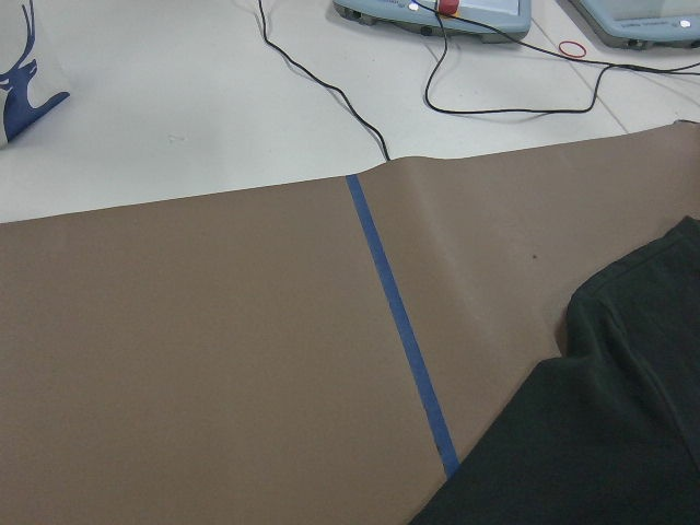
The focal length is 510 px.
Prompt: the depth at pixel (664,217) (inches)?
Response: 17.1 in.

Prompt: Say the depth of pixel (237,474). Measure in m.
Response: 0.297 m.

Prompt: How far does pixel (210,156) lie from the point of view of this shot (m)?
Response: 0.595 m.

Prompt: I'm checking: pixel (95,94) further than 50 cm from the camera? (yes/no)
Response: Yes.

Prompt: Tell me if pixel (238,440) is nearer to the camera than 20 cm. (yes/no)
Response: No.

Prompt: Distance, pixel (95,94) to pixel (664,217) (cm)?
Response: 65.6 cm.

